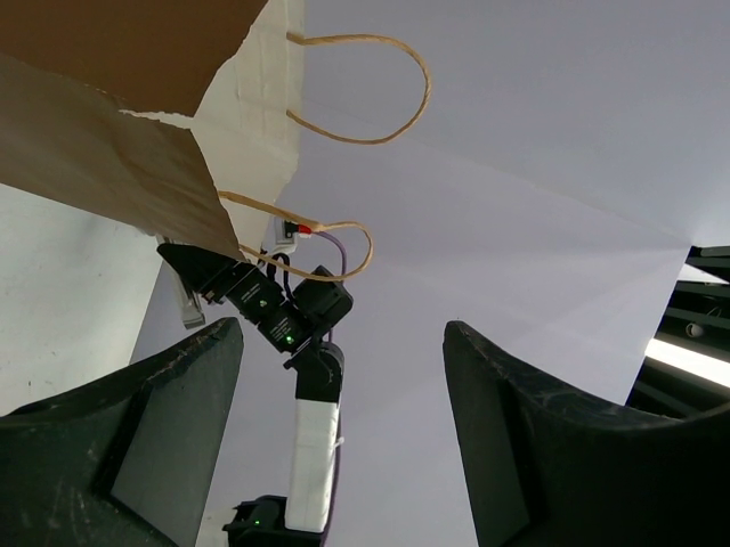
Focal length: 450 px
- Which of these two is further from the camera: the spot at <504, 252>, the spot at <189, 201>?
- the spot at <504, 252>
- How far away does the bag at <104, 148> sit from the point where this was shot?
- approximately 21.5 centimetres
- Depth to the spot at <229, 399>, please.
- approximately 13.7 centimetres
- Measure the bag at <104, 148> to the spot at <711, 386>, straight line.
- approximately 256.0 centimetres
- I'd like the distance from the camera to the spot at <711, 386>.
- approximately 201.3 centimetres
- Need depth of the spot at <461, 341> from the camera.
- approximately 12.6 centimetres
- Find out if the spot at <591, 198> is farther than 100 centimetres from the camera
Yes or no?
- no
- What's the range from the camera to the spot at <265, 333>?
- approximately 57.7 centimetres
